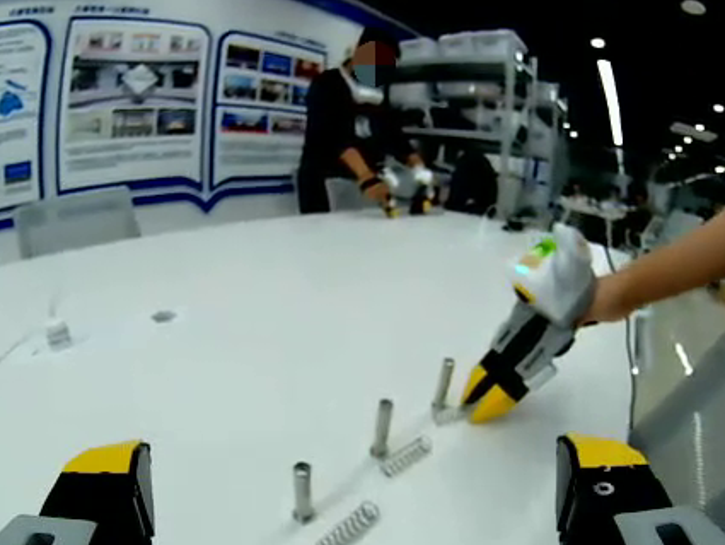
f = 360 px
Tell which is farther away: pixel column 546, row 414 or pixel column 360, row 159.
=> Pixel column 360, row 159
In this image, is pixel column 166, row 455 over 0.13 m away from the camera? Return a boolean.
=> True
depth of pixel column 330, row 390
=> 0.374 m
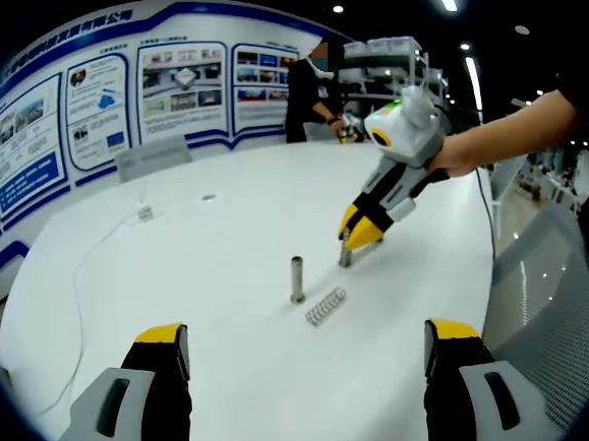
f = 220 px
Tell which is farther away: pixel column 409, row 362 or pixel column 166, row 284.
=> Pixel column 166, row 284
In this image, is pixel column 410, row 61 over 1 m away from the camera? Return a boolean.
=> True
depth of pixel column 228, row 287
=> 0.252 m
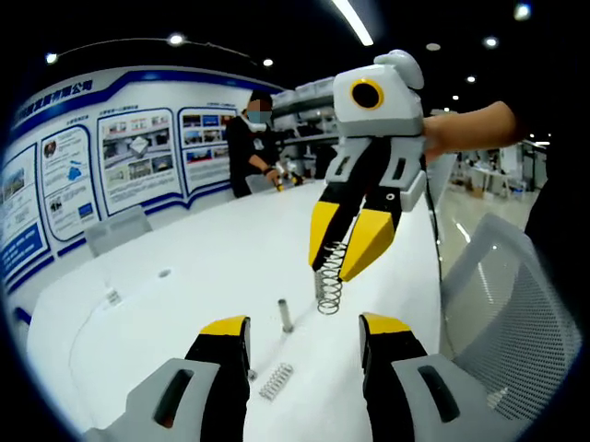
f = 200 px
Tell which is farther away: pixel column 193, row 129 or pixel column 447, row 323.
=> Pixel column 193, row 129
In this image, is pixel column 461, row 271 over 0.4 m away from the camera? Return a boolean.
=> False
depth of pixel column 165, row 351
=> 0.200 m
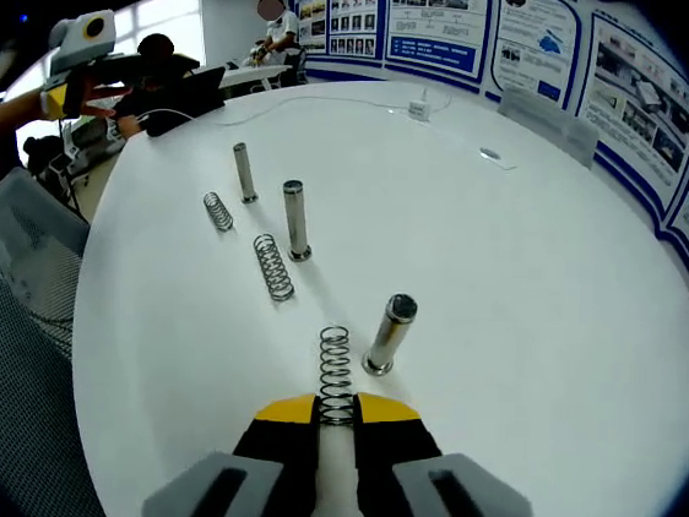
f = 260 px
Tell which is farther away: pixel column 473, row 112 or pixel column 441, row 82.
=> Pixel column 441, row 82
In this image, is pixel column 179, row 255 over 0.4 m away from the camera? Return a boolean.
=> False
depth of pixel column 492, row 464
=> 0.087 m
